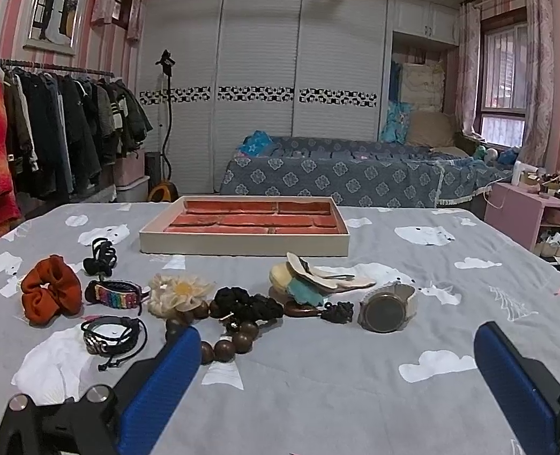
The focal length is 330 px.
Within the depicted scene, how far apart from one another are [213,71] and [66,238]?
3.440 m

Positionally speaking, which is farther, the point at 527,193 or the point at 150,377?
the point at 527,193

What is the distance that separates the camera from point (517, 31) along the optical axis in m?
2.293

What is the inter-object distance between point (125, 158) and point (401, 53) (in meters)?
3.395

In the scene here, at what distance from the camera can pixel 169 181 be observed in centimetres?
352.3

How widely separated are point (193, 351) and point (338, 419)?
15.5cm

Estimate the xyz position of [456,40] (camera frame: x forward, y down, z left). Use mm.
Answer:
(3198, -2361, -2097)

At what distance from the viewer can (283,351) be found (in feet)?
0.947

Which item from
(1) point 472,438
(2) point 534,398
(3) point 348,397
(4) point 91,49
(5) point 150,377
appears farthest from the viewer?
(4) point 91,49

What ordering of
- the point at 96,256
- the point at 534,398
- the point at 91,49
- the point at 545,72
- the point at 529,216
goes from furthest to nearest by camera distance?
the point at 91,49, the point at 545,72, the point at 529,216, the point at 96,256, the point at 534,398

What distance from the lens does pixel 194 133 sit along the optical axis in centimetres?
366.5

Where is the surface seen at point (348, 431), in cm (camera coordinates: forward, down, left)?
(19.5, 14.2, -4.2)

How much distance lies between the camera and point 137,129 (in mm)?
2570

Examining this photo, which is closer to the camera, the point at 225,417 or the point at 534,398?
the point at 534,398

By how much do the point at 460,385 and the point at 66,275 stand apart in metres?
0.406

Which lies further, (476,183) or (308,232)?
(476,183)

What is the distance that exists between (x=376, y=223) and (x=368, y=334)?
35.7 centimetres

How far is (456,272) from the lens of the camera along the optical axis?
1.370 feet

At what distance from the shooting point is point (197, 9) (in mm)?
3189

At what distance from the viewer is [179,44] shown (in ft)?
10.929

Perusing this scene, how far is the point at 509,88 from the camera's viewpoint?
8.661 feet

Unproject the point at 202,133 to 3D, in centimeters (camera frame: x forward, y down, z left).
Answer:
(367.1, -107.4, 92.6)

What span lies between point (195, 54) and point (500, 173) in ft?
11.012
